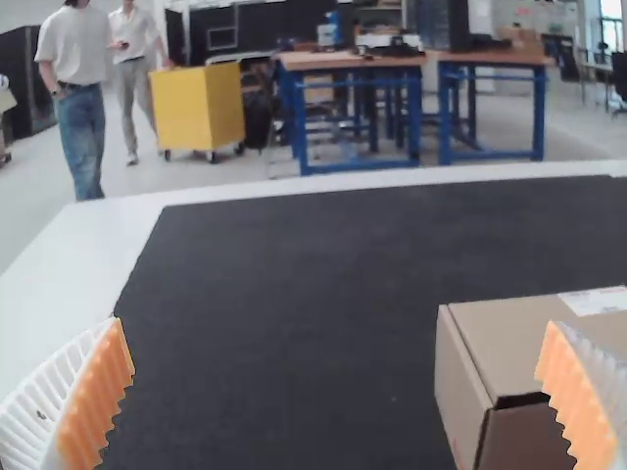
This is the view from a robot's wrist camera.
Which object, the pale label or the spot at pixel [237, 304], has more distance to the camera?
spot at pixel [237, 304]
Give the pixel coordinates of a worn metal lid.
Not visible
